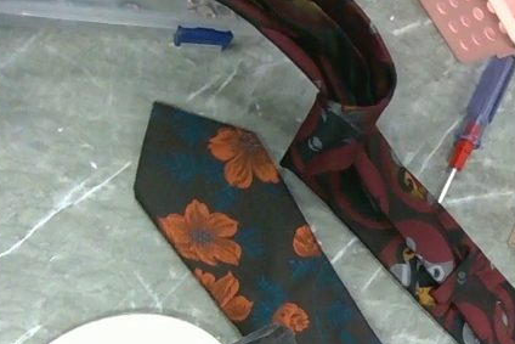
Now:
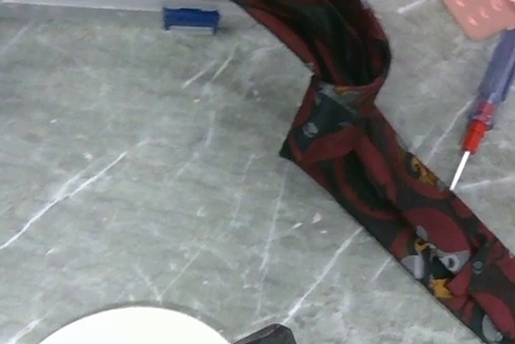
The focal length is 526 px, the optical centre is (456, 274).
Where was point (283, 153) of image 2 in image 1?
[285, 165]
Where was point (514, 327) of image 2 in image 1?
[491, 335]
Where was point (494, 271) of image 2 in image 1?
[475, 281]
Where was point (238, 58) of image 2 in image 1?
[242, 74]
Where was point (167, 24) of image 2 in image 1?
[178, 41]
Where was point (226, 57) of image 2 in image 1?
[230, 72]
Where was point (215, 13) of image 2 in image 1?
[229, 34]
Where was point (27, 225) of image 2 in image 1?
[30, 232]
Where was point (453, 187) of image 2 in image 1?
[441, 201]
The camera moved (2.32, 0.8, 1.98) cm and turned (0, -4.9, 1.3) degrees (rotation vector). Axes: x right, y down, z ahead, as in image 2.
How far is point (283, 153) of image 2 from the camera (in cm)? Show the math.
In image 1: (285, 165)
Lens distortion: small
Without the rotation = (285, 165) rotated by (0, 4.9, -1.3) degrees = (331, 171)
Disparity in x = 331 − 283 = 48 px
Pixels from centre = 331 − 456 = -125 px
Depth = (focal length × move right − pixels from centre × move ahead) / disparity = (526 × 2.32 − (-125) × 1.98) / 48 = (1220.32 − (-247.5)) / 48 = 1467.82 / 48 = 30.6 cm
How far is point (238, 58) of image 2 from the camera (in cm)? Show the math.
In image 1: (242, 74)
Lens distortion: small
Without the rotation = (242, 74) rotated by (0, 4.9, -1.3) degrees = (289, 84)
Disparity in x = 289 − 238 = 51 px
Pixels from centre = 289 − 456 = -167 px
Depth = (focal length × move right − pixels from centre × move ahead) / disparity = (526 × 2.32 − (-167) × 1.98) / 51 = (1220.32 − (-330.66)) / 51 = 1550.98 / 51 = 30.4 cm
